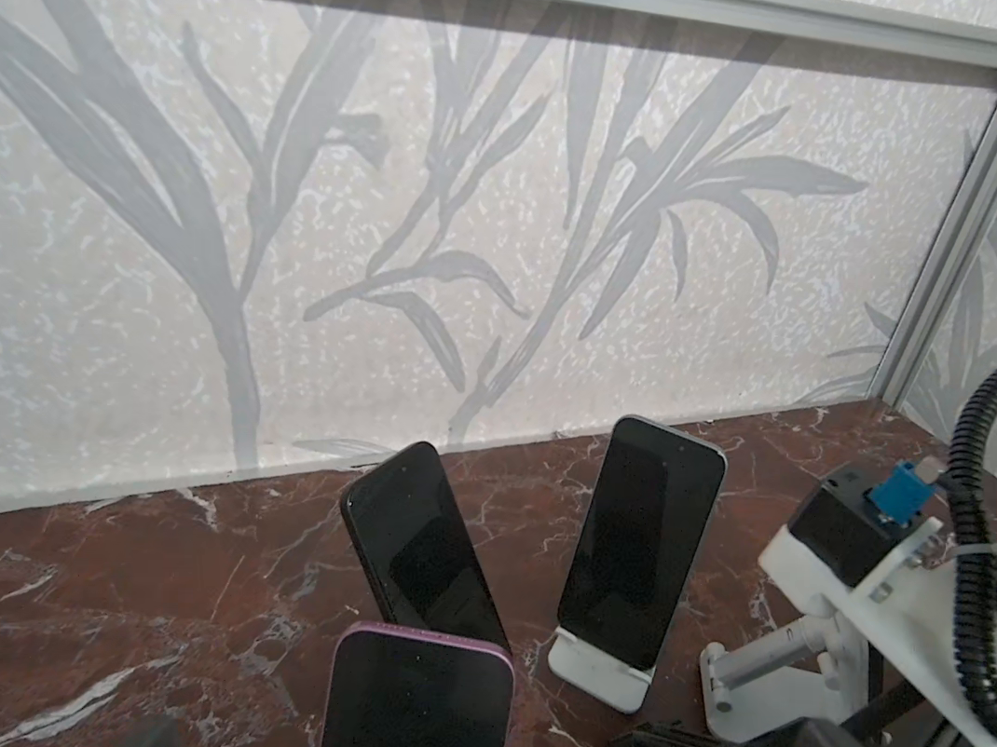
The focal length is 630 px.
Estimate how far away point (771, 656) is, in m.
0.388
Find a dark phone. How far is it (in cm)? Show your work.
Location: (662, 473)
Edge pixels: (603, 649), (675, 431)
Apparent size = sqrt((675 - 603)**2 + (649 - 431)**2) = 230 px
Real size ~ 14.4 cm
Depth = focal length * real size / apparent size = 630 * 14.4 / 230 = 39.4 cm
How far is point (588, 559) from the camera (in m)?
0.411
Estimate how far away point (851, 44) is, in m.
0.557
